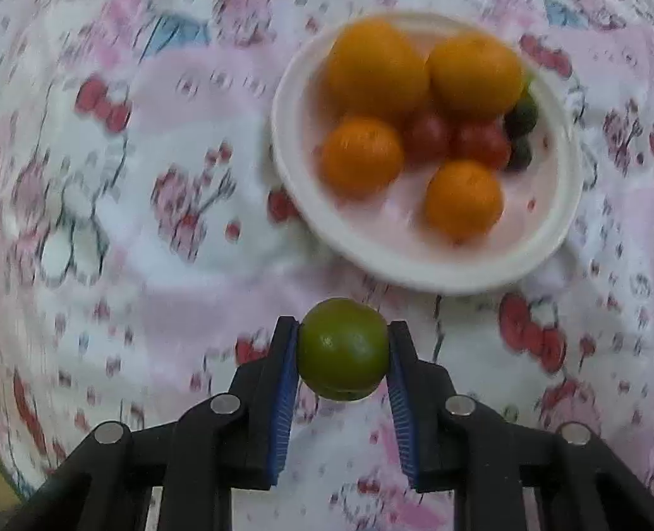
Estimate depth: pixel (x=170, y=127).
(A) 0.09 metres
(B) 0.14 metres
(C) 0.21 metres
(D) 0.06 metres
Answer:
(C)
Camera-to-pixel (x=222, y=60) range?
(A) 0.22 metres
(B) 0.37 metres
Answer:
(A)
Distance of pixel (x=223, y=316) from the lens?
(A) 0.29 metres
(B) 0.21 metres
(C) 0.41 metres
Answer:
(B)
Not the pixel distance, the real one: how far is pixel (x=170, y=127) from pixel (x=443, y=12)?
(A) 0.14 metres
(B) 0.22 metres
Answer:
(B)
